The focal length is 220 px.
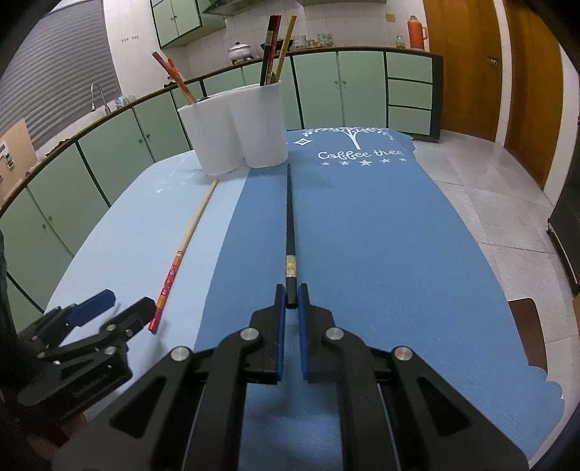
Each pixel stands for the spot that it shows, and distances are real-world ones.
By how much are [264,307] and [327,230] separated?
3.52 inches

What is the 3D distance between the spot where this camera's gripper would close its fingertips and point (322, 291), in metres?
0.035

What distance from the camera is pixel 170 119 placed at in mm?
1449

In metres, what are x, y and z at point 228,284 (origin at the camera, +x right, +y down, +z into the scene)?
(-0.051, 0.039, 0.173)

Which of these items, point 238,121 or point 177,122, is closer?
point 238,121

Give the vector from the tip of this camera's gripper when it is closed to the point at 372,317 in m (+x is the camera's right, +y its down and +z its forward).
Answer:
(0.053, 0.017, 0.005)

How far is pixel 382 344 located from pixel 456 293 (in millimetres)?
73

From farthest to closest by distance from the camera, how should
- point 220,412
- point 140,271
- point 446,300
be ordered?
point 140,271
point 446,300
point 220,412

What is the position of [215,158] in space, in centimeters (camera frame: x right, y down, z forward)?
(-11.4, -11.9, 31.0)

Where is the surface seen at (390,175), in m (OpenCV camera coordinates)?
(0.125, -0.077, 0.252)

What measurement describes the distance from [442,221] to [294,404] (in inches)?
8.05

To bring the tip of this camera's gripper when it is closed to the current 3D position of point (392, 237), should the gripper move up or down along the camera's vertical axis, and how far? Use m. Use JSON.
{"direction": "up", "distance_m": 0.036}

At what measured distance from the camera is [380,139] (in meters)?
0.339

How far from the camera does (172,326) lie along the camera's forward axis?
0.149 m

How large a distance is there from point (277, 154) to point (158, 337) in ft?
0.891

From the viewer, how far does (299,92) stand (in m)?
1.558

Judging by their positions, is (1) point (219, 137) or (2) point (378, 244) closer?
(2) point (378, 244)

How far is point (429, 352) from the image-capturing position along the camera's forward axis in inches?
4.21

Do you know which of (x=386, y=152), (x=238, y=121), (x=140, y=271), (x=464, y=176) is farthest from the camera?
(x=464, y=176)

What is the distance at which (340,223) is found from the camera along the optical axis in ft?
0.671

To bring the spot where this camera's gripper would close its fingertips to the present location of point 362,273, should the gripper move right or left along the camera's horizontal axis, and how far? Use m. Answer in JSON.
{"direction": "right", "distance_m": 0.053}

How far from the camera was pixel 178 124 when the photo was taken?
1.550 metres

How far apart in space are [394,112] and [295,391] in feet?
6.201

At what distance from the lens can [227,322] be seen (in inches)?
5.85

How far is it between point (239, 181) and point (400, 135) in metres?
0.335

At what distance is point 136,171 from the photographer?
125.4 centimetres
